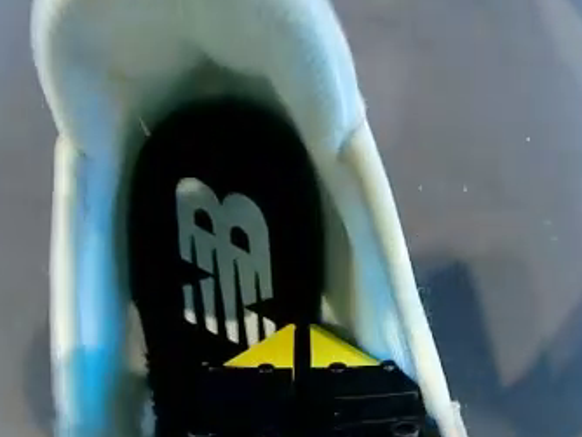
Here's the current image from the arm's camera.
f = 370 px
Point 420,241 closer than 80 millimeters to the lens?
no
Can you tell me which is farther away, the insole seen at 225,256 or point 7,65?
Probably point 7,65.
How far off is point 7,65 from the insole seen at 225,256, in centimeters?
Approximately 16.9 centimeters.
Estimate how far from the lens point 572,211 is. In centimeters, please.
Roughly 16.7 centimeters from the viewpoint.
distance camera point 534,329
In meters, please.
That's 0.161 meters.
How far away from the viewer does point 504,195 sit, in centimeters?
The camera is 16.3 centimeters from point 504,195.
